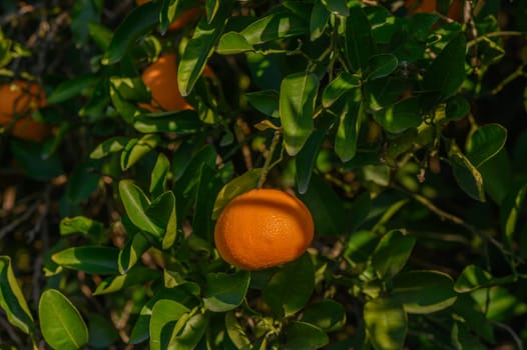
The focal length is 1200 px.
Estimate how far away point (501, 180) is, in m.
1.032
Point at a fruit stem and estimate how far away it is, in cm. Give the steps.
Pixel: (269, 159)
Opposite edges: (258, 188), (279, 129)
Size in pixels = sqrt((279 - 258)^2 + (188 - 129)^2) = 63 px
Real size: about 4.5 cm
Distance from the camera = focal length * real size / size in pixels = 1200 * 4.5 / 63 = 85.7 cm
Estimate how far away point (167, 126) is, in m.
0.938
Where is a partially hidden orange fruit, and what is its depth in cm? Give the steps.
Pixel: (264, 229)
Opposite edges: (214, 239), (312, 219)
Size in pixels = sqrt((312 - 214)^2 + (239 - 219)^2) = 100 px
Real size: about 7.0 cm
Distance from the camera = focal length * real size / size in pixels = 1200 * 7.0 / 100 = 84.0 cm
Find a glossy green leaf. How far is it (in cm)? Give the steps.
Pixel: (298, 109)
Opposite edges: (293, 155), (301, 73)
Size in pixels = sqrt((301 - 293)^2 + (155 - 73)^2) = 82 px
Real size: about 5.7 cm
Distance from the camera = focal length * real size / size in pixels = 1200 * 5.7 / 82 = 83.4 cm
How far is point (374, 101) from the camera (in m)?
0.860
